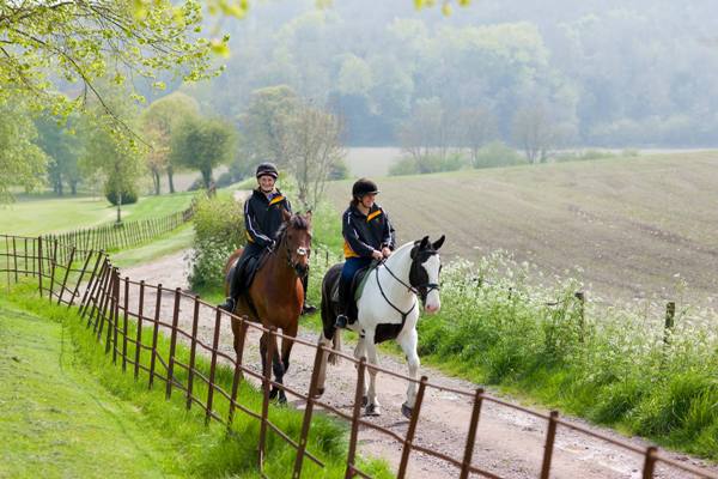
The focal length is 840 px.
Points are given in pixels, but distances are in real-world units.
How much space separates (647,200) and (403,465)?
56824mm

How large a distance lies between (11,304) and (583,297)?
51.5ft

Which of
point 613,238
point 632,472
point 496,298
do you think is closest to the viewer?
point 632,472

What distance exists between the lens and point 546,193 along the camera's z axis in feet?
227

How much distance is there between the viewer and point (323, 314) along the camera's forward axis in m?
13.0

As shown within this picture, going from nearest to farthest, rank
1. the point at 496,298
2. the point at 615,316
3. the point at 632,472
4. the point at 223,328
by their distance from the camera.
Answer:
1. the point at 632,472
2. the point at 615,316
3. the point at 496,298
4. the point at 223,328

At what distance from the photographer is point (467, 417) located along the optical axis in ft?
38.5

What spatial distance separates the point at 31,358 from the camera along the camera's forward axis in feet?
48.1

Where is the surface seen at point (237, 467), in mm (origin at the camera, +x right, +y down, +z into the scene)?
(-1319, 2475, 9070)

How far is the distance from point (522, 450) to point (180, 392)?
511cm

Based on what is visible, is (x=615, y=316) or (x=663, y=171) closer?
(x=615, y=316)

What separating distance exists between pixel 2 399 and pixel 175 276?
67.8ft

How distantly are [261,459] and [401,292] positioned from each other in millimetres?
3215

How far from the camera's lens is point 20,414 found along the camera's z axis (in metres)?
10.8

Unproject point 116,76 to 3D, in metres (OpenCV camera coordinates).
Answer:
(-5.12, -3.45, 17.64)

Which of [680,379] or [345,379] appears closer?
[680,379]

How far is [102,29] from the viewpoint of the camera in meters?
17.4

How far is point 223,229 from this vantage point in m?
28.0

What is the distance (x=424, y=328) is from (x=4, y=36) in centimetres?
1092

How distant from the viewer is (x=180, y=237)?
47344 millimetres

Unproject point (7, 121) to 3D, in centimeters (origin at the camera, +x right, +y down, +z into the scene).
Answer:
(-1854, -622, 4409)

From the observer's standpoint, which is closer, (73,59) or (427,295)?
(427,295)

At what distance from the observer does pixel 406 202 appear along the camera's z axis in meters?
64.5
